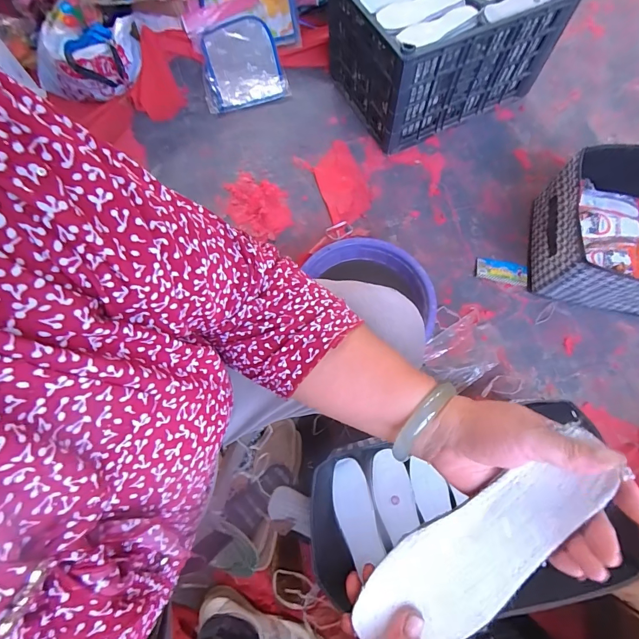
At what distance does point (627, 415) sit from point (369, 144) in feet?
2.966

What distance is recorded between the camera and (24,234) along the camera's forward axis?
0.168 metres

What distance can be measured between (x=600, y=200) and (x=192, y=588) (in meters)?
1.235

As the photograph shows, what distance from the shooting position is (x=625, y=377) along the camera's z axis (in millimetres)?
803

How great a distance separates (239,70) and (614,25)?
1226 mm

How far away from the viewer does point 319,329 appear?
304 millimetres

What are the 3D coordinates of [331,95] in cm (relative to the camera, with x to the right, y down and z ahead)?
(3.9, -65.9, 107.5)

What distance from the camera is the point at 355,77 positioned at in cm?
100.1

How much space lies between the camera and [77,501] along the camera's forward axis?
7.75 inches

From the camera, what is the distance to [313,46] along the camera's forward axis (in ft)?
3.632

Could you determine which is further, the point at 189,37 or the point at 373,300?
the point at 189,37

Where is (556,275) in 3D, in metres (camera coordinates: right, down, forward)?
(0.507, -0.096, 0.760)

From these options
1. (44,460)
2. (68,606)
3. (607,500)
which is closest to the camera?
(44,460)

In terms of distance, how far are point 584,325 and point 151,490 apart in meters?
0.947

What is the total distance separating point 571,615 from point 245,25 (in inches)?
66.19

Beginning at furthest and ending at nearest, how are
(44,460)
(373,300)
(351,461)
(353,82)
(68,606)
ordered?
(353,82), (351,461), (373,300), (68,606), (44,460)

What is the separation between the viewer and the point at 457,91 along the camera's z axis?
3.011 ft

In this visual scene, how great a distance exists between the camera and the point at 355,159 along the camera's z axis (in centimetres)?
101.1

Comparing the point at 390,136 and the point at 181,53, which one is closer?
the point at 390,136

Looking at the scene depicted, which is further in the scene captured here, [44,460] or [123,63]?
[123,63]

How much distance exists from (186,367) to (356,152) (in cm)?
91.4

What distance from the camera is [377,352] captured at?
0.305 metres

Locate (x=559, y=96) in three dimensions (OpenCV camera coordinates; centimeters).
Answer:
(72.2, -67.2, 105.8)
